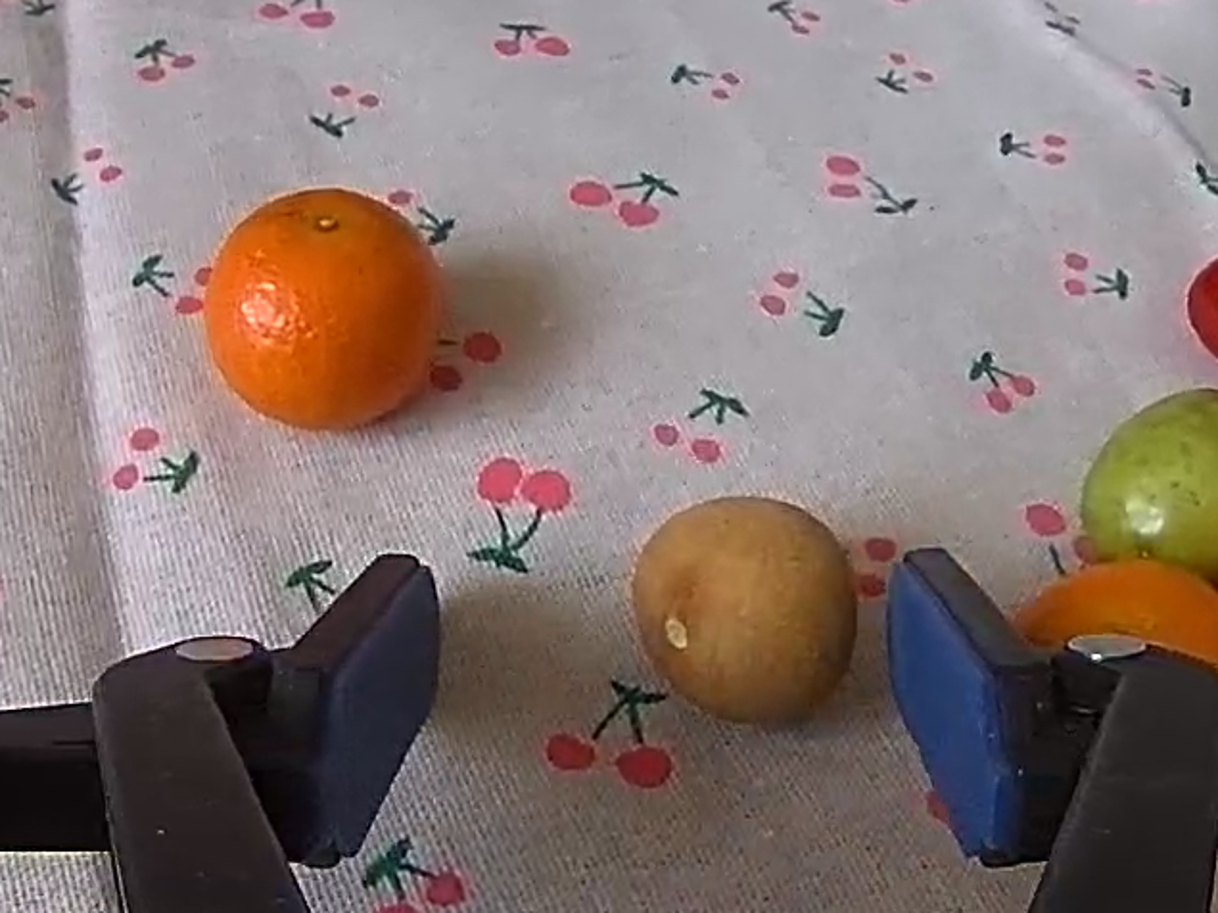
Q: right or left: where does the cherry-print cloth seen at 818,185 have to go to get to the orange seen at 327,279?
a. left
b. right
A: a
Q: Is the orange seen at 327,279 too wide for a parallel gripper with a 2.8 in stroke?
a. Yes
b. No
A: b
